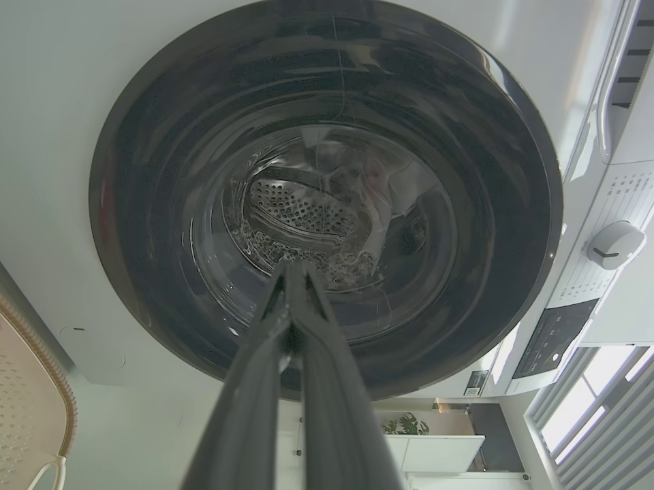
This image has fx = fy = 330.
Input: Could you check if the spot at (413,384) is closer to the camera than 100 cm? Yes or no?
Output: Yes.
Input: Please report the distance between the lens and the spot at (59,82).
Output: About 28.0 cm.
Input: The spot at (96,171) is how far from the camera?
Output: About 29.8 cm.
Input: Estimate the camera's range to the spot at (488,349).
Output: About 42.1 cm.
